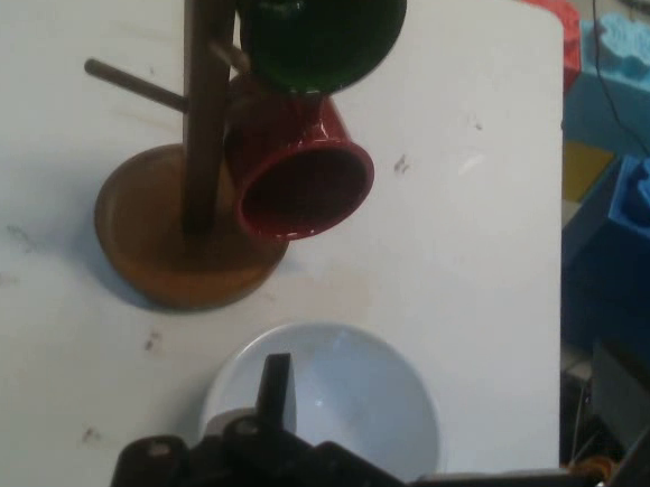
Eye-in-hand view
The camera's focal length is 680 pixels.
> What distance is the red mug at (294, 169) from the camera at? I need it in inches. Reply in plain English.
The distance between the camera and the red mug at (294, 169) comes out to 18.8 inches.
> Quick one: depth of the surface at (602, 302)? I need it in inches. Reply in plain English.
The surface at (602, 302) appears at a camera distance of 41.9 inches.
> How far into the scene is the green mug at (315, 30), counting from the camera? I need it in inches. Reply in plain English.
Measured from the camera, the green mug at (315, 30) is 14.9 inches away.
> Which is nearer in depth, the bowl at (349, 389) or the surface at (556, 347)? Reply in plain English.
Of the bowl at (349, 389) and the surface at (556, 347), the one in front from the camera's view is the bowl at (349, 389).
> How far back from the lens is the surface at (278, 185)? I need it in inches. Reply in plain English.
From the viewpoint of this photo, the surface at (278, 185) is 18.9 inches away.
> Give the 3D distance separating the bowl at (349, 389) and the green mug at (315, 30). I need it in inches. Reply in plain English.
The distance of the bowl at (349, 389) from the green mug at (315, 30) is about 8.7 inches.
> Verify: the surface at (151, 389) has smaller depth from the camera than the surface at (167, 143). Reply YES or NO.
YES
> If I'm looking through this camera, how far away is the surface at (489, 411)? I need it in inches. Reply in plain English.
The range from the camera to the surface at (489, 411) is 19.4 inches.
